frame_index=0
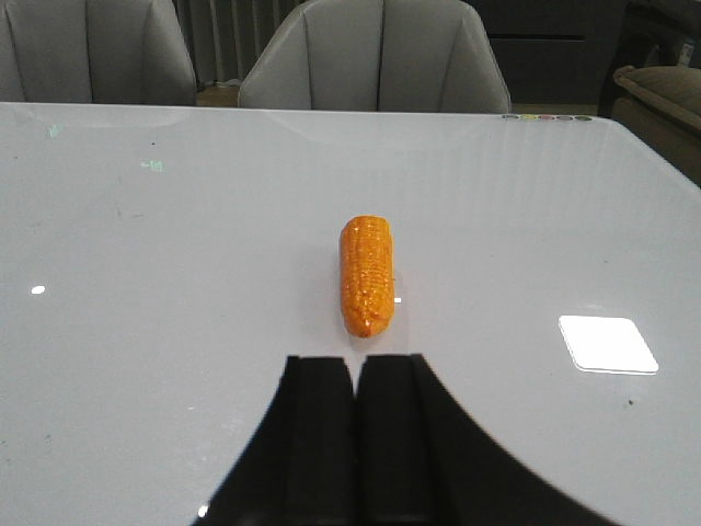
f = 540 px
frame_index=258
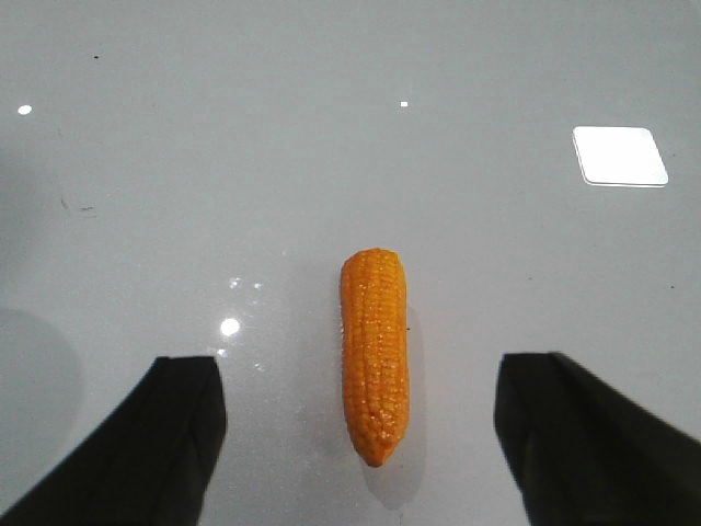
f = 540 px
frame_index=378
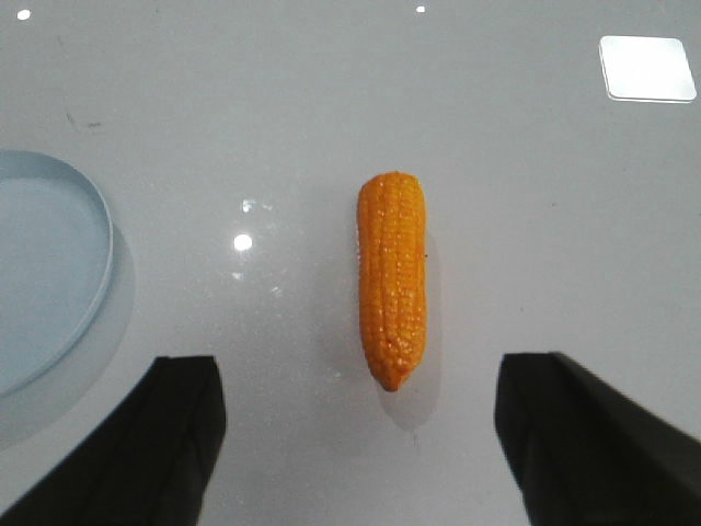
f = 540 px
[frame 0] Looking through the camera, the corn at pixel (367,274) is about 38.9 cm away.
